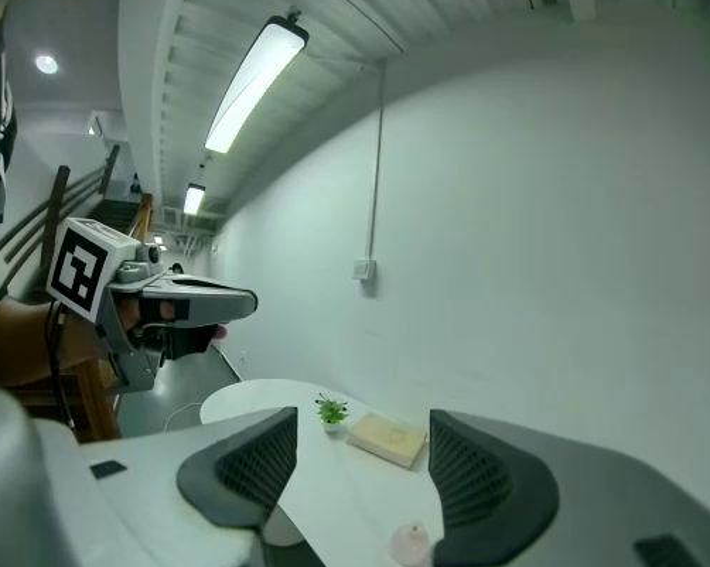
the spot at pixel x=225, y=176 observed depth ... 2206 millimeters.
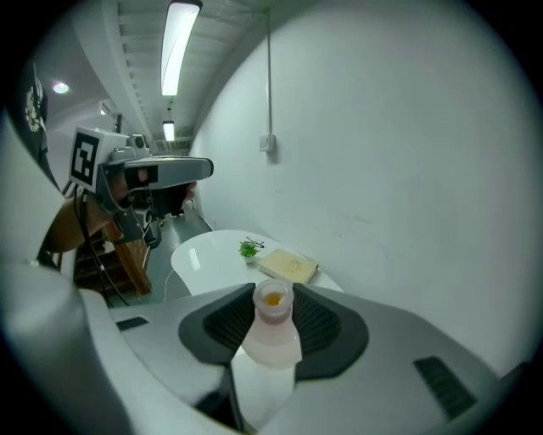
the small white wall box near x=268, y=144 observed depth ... 586 millimeters.
